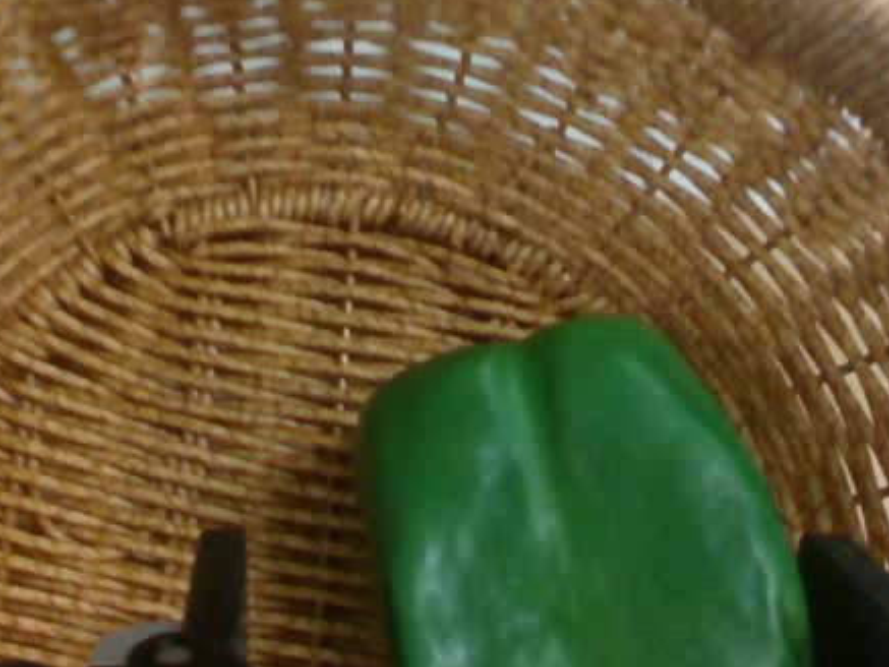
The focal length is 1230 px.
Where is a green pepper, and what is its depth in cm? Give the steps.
Position in the image: (586, 537)
Endpoints: (387, 608), (786, 528)
Span in the image = √((786 − 387)² + (608 − 528)²) = 407 px
Real span ≈ 5.8 cm
Depth = focal length × real span / span in the image = 1230 × 5.8 / 407 = 17.5 cm
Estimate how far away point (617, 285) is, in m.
0.246
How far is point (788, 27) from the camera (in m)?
0.199
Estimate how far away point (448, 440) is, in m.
0.185
